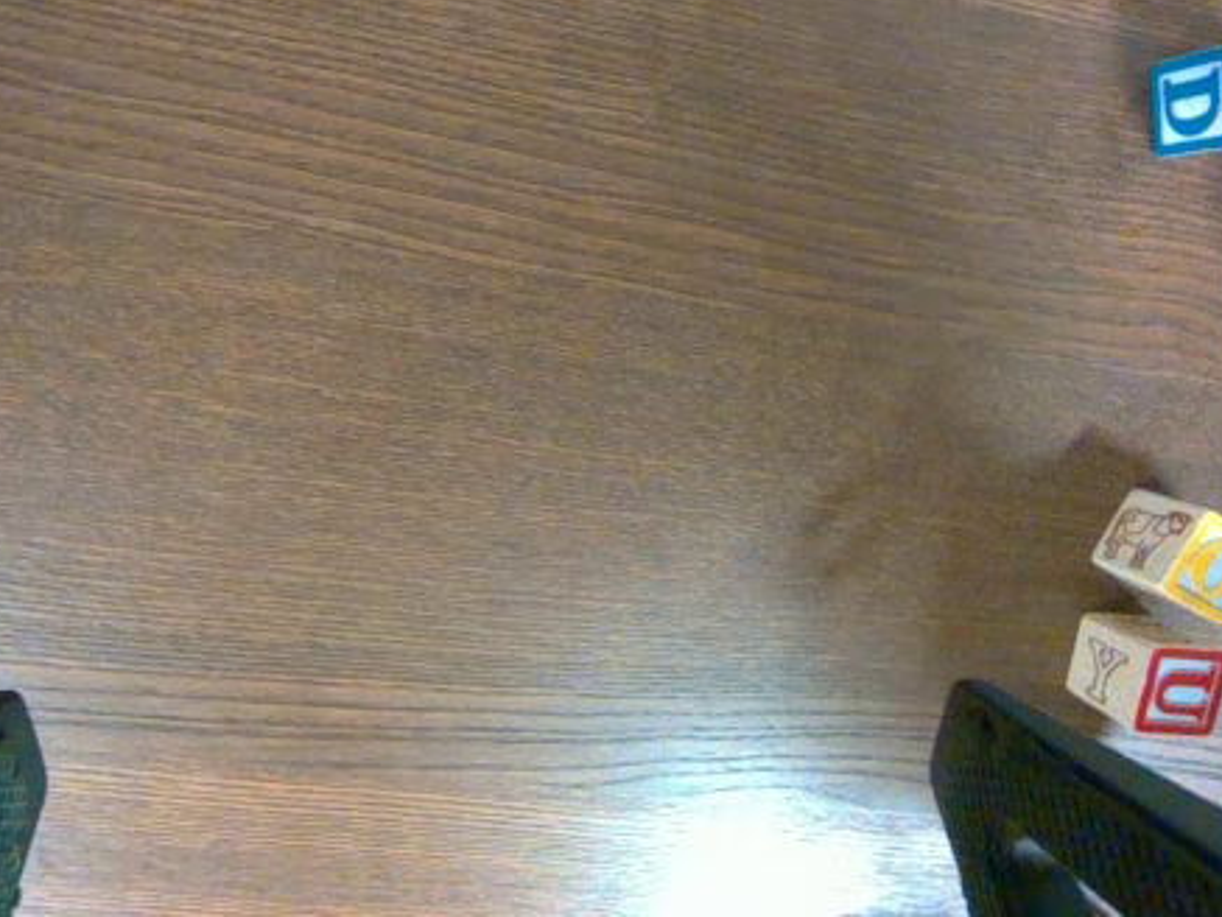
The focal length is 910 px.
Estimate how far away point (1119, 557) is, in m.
0.307
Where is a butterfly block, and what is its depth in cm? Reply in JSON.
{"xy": [1178, 552], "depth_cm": 28.9}
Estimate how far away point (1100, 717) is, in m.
0.331
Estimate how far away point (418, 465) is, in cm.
28.7
